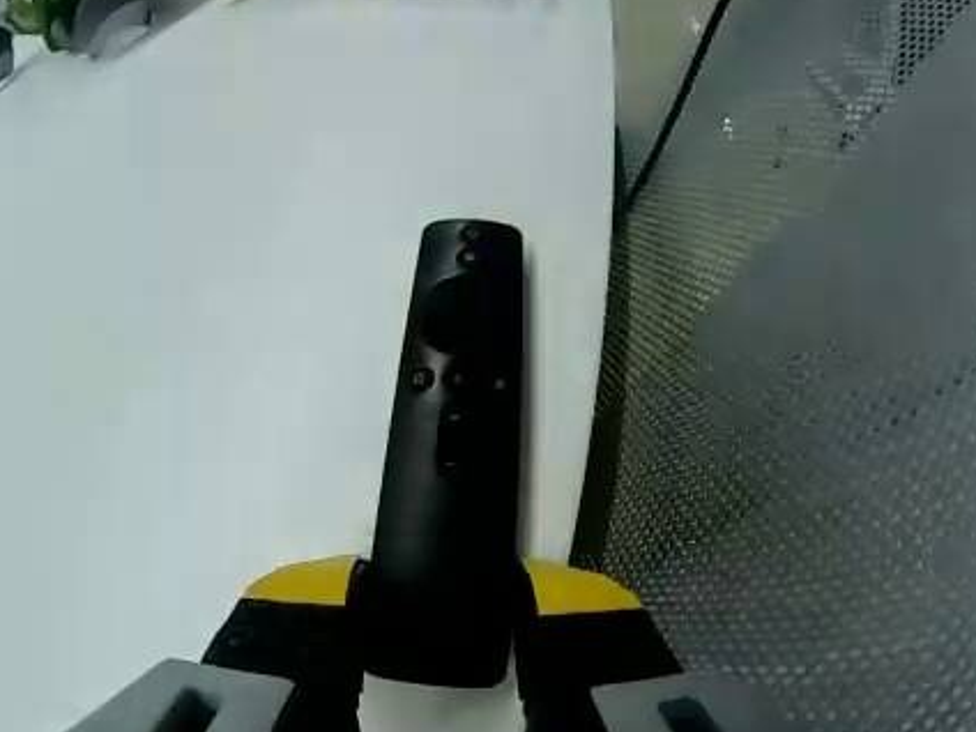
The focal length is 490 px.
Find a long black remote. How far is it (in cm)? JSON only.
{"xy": [436, 583], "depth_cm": 10.6}
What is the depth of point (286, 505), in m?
0.131
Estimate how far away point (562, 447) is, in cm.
13.9
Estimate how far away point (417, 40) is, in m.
0.301
